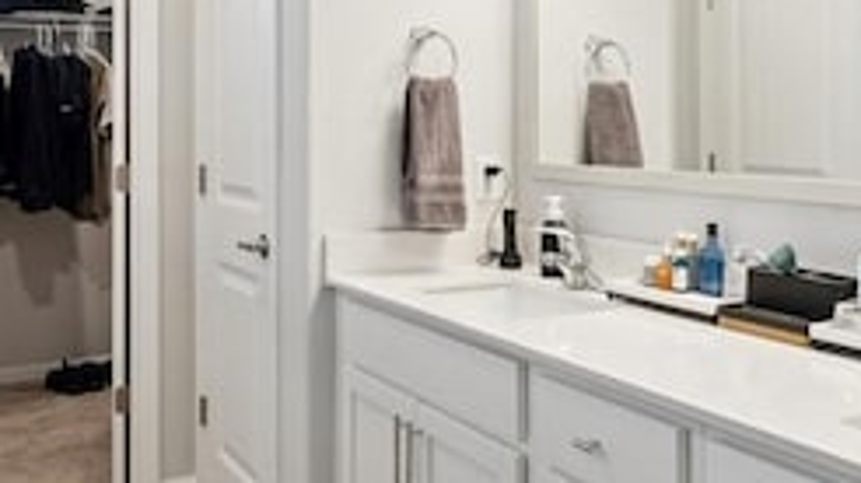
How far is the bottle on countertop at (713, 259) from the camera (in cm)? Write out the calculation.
Edge pixels: (713, 221), (708, 295)
True size ≈ 15.6 cm
Apparent size = √((713 − 708)² + (295 − 221)²) = 74 px
Focal length ≈ 950 px
Distance from the camera = focal length × true size / apparent size = 950 × 15.6 / 74 = 200.3 cm
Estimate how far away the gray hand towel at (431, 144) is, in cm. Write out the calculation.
Edge pixels: (429, 75), (437, 232)
True size ≈ 39.7 cm
Apparent size = √((437 − 429)² + (232 − 75)²) = 157 px
Distance from the camera = focal length × true size / apparent size = 950 × 39.7 / 157 = 240.2 cm
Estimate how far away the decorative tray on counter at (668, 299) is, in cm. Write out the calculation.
Edge pixels: (606, 283), (726, 311)
True size ≈ 25.9 cm
Apparent size = √((726 − 606)² + (311 − 283)²) = 123 px
Distance from the camera = focal length × true size / apparent size = 950 × 25.9 / 123 = 200.0 cm
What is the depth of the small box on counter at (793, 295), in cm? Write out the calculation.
Edge pixels: (746, 283), (854, 298)
True size ≈ 20.0 cm
Apparent size = √((854 − 746)² + (298 − 283)²) = 109 px
Distance from the camera = focal length × true size / apparent size = 950 × 20.0 / 109 = 174.3 cm
